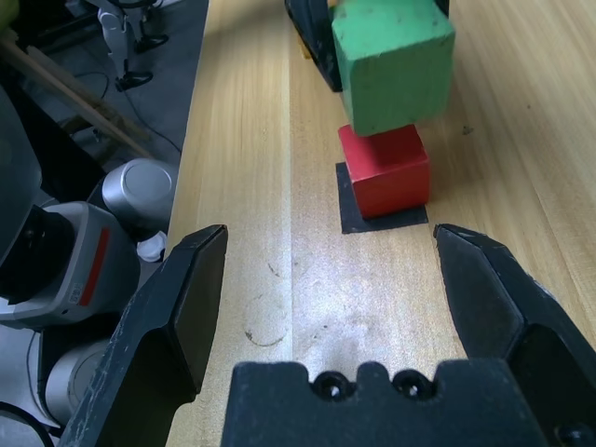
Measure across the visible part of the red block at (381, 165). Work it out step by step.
Actual span ~ 4.0 cm
Endpoints: (348, 174), (427, 155)
Span in the image = sqrt((427 - 348)**2 + (174 - 155)**2) = 81 px
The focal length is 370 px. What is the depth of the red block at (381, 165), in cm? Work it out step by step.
Distance from the camera = focal length * actual span / span in the image = 370 * 4.0 / 81 = 18.3 cm
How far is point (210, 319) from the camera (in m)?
0.105
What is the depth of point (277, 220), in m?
0.238
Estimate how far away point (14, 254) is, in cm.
34.1
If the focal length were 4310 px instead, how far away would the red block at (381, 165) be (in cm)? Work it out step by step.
Distance from the camera = focal length * actual span / span in the image = 4310 * 4.0 / 81 = 212.8 cm
